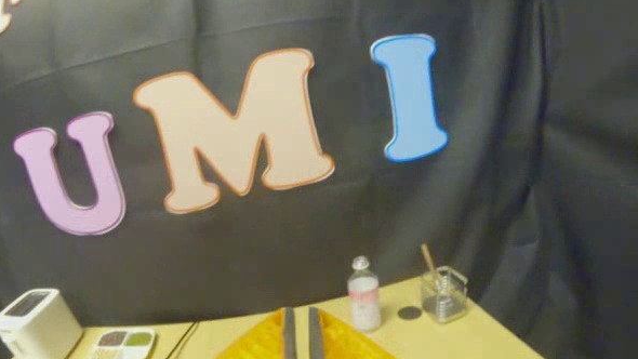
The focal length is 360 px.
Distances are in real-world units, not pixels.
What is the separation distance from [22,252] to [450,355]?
3.178ft

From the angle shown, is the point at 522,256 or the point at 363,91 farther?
the point at 522,256

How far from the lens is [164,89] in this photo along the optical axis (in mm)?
626

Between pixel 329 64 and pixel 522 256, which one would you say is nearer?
pixel 329 64

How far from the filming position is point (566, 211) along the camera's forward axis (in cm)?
76.1

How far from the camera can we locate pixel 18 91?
1.715ft

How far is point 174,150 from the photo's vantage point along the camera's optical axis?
0.658 metres

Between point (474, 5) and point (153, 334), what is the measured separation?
1212 mm

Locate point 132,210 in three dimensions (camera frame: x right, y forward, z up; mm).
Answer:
(-396, 662, -78)

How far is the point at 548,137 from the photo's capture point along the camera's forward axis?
0.792 metres

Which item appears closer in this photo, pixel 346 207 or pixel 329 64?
pixel 329 64

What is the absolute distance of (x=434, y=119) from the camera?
0.768m

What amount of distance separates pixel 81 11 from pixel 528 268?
1.386m

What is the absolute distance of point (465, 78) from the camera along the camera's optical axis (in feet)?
2.507

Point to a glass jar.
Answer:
(443, 294)

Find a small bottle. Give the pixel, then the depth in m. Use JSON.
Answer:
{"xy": [363, 293], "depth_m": 0.647}

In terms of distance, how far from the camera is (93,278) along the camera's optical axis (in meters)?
0.656

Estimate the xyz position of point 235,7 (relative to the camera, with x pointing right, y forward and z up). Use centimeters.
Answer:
(-16.7, 62.0, 40.4)

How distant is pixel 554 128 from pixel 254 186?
791mm
